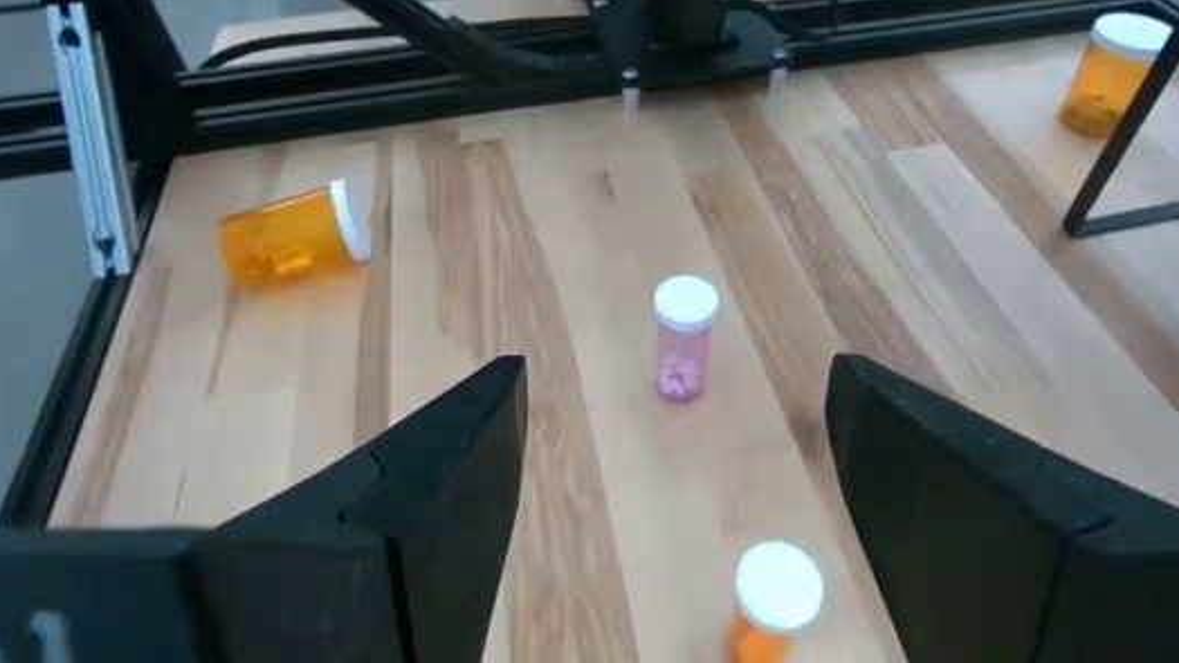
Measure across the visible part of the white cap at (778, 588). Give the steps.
Actual size ≈ 2.6 cm
Endpoints: (735, 588), (823, 588)
Apparent size = 823 − 735 = 88 px
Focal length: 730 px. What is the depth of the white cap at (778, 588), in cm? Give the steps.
Distance from the camera = focal length × actual size ÷ apparent size = 730 × 2.6 ÷ 88 = 21.6 cm
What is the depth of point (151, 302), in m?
0.387
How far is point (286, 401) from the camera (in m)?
0.342
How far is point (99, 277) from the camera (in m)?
0.399
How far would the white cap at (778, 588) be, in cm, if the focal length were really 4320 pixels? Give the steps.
Distance from the camera = focal length × actual size ÷ apparent size = 4320 × 2.6 ÷ 88 = 127.6 cm
